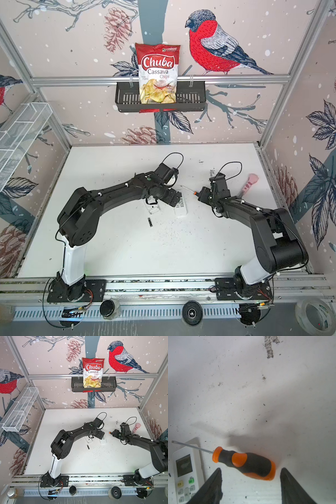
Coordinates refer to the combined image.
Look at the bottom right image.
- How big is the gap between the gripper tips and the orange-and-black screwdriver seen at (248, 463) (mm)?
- 15 mm
